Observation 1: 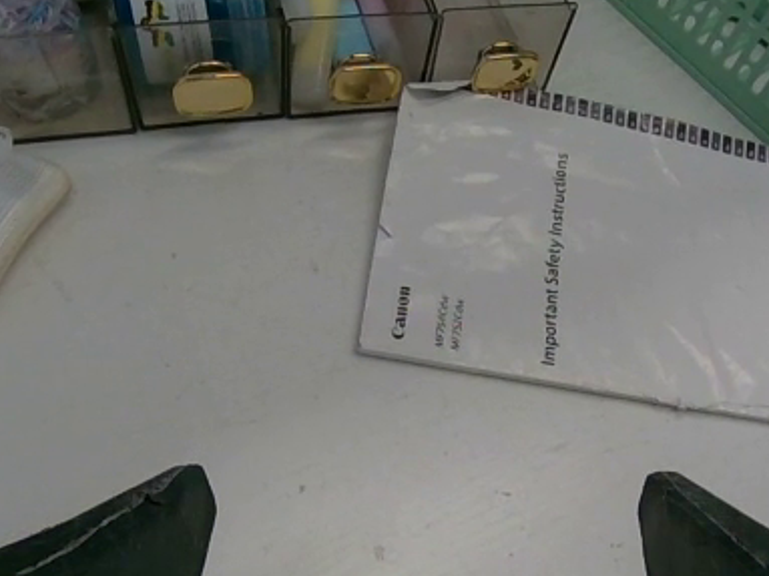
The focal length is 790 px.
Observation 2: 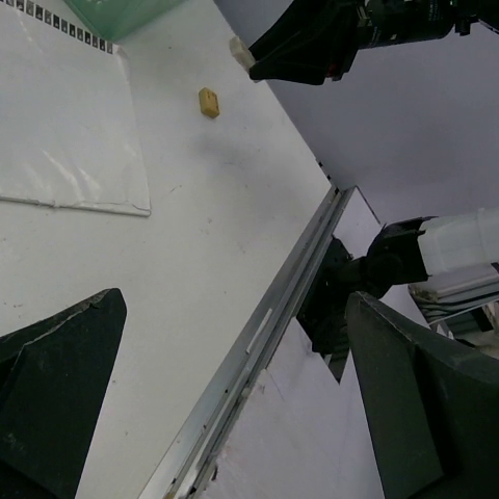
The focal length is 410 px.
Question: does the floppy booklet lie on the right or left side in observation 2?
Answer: left

